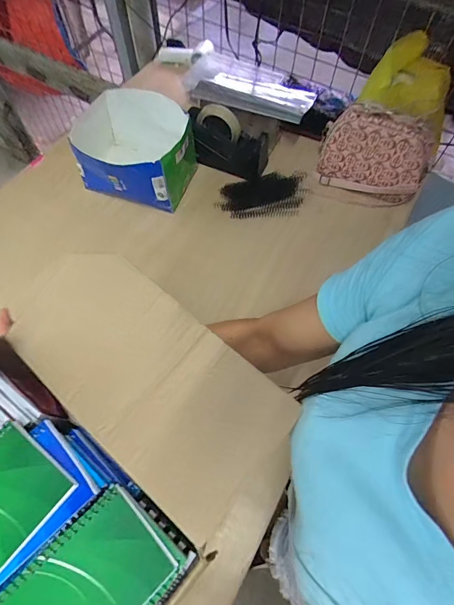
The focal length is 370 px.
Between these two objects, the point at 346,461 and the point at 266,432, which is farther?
the point at 266,432

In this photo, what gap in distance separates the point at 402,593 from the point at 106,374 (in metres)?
0.27

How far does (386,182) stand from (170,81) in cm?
66.1

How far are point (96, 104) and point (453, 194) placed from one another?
3.416ft

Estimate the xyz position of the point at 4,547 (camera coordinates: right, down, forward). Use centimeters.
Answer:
(-17.2, 19.0, 28.3)

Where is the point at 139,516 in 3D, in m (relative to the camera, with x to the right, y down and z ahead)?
(-0.071, 0.175, 0.299)

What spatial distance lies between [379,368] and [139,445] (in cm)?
21.1

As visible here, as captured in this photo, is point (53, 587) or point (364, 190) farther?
point (364, 190)

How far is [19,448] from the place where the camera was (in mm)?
308

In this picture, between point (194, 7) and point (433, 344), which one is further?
point (194, 7)

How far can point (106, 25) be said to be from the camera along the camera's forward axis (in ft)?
3.76

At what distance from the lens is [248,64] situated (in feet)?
3.54

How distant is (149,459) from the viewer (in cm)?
31.9

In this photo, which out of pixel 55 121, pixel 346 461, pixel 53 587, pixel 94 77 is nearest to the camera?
pixel 346 461

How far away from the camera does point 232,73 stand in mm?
1066

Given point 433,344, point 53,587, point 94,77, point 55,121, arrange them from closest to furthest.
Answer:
point 433,344, point 53,587, point 94,77, point 55,121

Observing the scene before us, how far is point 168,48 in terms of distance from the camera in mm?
1152

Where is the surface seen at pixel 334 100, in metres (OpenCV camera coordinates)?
(0.301, -0.565, 1.023)

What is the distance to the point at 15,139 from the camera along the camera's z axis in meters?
2.19

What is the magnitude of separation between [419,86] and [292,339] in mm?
845

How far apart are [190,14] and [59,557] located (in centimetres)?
131.4

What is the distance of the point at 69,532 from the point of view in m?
0.29

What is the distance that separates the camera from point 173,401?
0.34 meters
